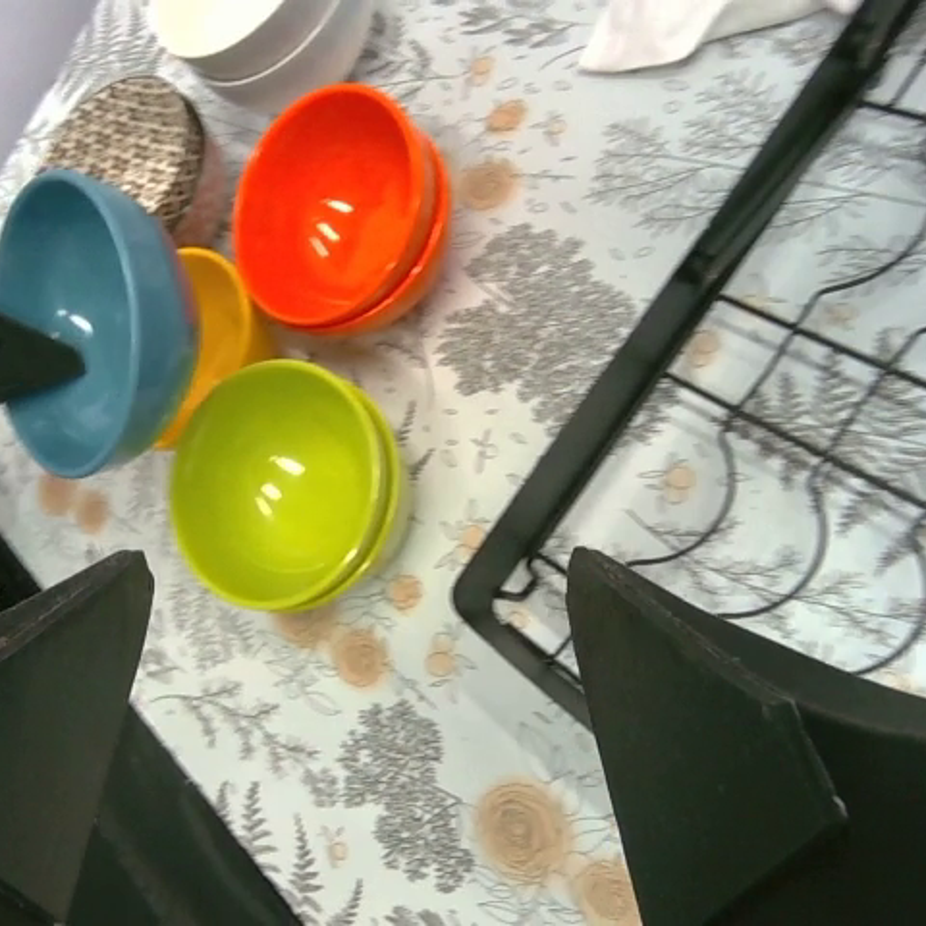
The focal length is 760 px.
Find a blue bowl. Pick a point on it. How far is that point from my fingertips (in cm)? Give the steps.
Where the fingertips would meet: pixel (356, 569), depth ~ 14.9 cm
Blue bowl: pixel (85, 265), depth ~ 32.9 cm
Ahead = object depth - fingertip depth = 32.9 - 14.9 = 18.0 cm
Right of the fingertips ~ -12.0 cm
Down from the fingertips ~ -10.9 cm
Total distance = sqrt(ahead**2 + right**2 + down**2) = sqrt(18.0**2 + (-12.0)**2 + (-10.9)**2) = 24.2 cm
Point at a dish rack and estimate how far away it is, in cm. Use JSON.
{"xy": [772, 452], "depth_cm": 30.2}
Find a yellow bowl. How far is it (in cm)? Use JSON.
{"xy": [236, 338], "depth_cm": 40.4}
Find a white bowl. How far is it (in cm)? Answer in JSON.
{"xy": [232, 39], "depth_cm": 37.7}
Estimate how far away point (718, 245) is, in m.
0.27
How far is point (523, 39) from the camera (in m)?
0.40
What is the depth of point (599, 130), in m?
0.37
